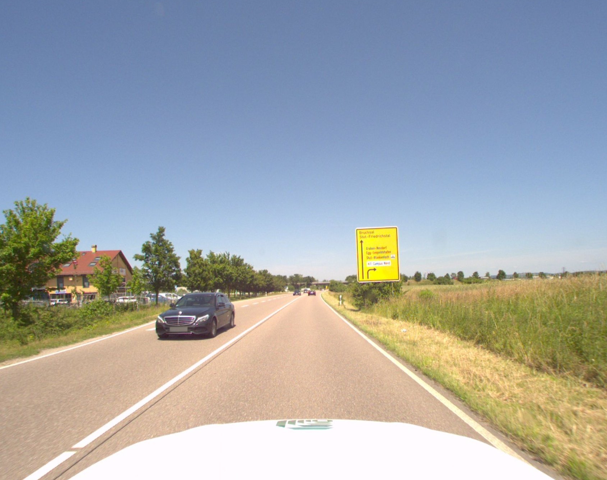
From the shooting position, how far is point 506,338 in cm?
726

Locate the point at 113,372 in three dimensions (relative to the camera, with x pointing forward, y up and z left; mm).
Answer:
(6233, -2447, 3566)

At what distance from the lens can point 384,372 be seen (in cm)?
606

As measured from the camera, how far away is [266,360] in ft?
23.3

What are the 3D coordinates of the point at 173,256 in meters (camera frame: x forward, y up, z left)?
(35.62, -1.75, 13.38)

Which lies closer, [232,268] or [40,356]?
[40,356]

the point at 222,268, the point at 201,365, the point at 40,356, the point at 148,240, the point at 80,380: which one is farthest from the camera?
the point at 222,268

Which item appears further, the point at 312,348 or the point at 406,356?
the point at 312,348

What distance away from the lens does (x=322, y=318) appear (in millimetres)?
17841

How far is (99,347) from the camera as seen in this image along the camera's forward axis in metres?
9.04

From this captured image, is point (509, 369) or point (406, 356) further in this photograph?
point (406, 356)

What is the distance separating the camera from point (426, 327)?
468 inches

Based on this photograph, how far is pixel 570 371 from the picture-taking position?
5.43 metres

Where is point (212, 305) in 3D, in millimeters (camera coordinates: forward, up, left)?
(12415, -2340, 3310)

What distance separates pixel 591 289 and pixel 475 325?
14.0 feet

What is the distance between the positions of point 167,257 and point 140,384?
109 ft

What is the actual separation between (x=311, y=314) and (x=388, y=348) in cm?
1205

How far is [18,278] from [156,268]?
18.0 m

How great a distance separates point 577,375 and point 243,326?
438 inches

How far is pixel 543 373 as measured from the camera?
5.65 metres

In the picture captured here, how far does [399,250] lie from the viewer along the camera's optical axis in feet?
73.8

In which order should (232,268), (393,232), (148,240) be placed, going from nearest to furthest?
(393,232) < (148,240) < (232,268)

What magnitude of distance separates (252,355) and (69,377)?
357 centimetres
